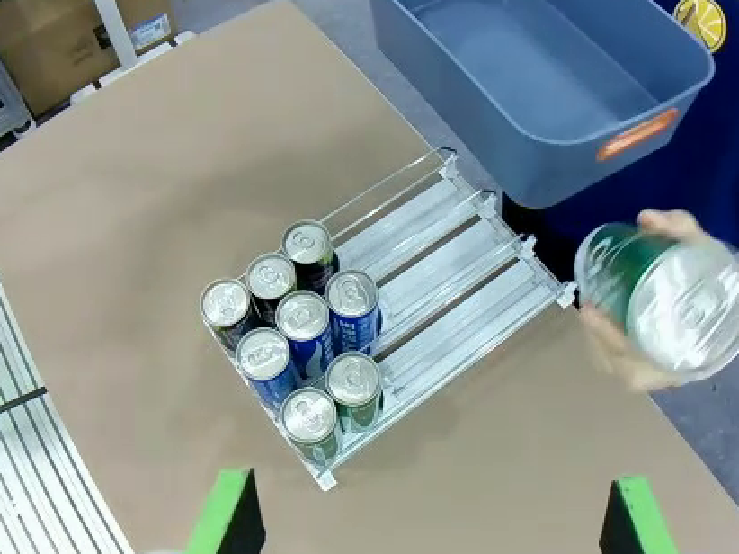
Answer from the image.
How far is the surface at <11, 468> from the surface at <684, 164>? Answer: roughly 973 millimeters
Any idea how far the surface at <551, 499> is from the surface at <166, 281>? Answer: roughly 532 millimeters
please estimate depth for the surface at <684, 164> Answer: roughly 657 millimeters
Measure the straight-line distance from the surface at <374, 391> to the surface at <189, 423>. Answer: roughly 256 millimeters
